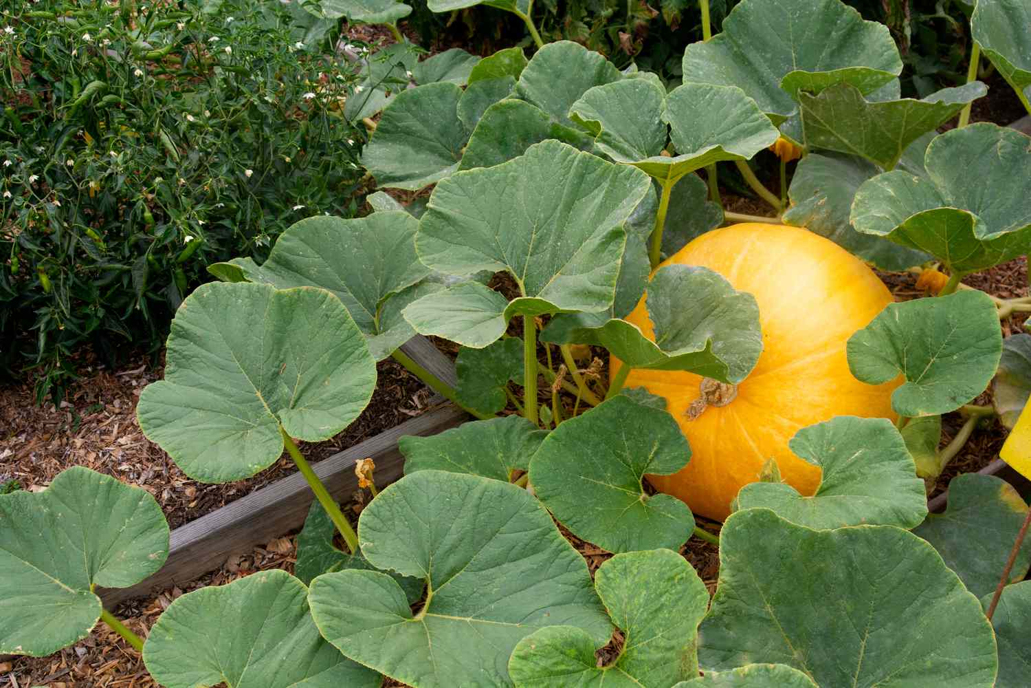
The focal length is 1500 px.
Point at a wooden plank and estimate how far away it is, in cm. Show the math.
Location: (278, 508)
Edges: (104, 601), (460, 409)
Apparent span = sqrt((460 - 104)**2 + (601 - 409)**2) = 404 px
Physical span ~ 52.9 cm
Distance = focal length * physical span / apparent span = 1500 * 52.9 / 404 = 196.4 cm
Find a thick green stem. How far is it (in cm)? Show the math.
Location: (322, 493)
Edges: (280, 426), (357, 549)
Apparent span = sqrt((357 - 280)**2 + (549 - 426)**2) = 145 px
Physical span ~ 17.3 cm
Distance = focal length * physical span / apparent span = 1500 * 17.3 / 145 = 179.0 cm
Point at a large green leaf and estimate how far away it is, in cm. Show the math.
Location: (527, 239)
Edges: (405, 311), (645, 175)
Apparent span = sqrt((645 - 405)**2 + (311 - 175)**2) = 276 px
Physical span ~ 31.9 cm
Distance = focal length * physical span / apparent span = 1500 * 31.9 / 276 = 173.4 cm
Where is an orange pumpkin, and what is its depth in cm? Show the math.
Location: (785, 367)
Edges: (706, 516), (822, 237)
Apparent span = sqrt((822 - 706)**2 + (516 - 237)**2) = 302 px
Physical span ~ 38.0 cm
Distance = focal length * physical span / apparent span = 1500 * 38.0 / 302 = 188.7 cm
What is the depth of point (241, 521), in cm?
193.8
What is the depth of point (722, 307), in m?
1.772
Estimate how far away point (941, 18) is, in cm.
256.7
